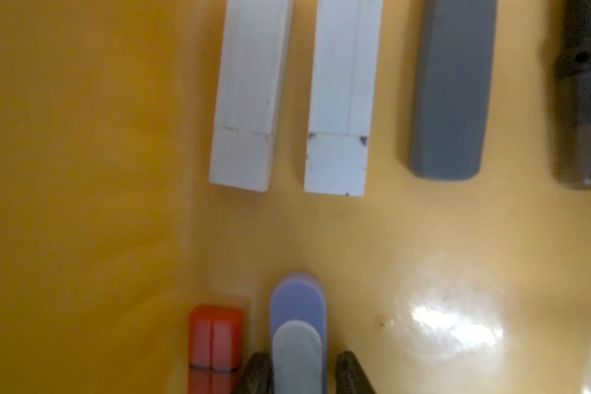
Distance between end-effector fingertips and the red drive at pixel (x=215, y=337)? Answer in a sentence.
That's about 3.2 cm.
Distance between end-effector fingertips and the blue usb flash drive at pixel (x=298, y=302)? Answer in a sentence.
That's about 2.7 cm.
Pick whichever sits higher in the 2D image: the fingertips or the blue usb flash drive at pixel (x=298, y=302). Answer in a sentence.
In the 2D image, the blue usb flash drive at pixel (x=298, y=302) appears higher than the fingertips.
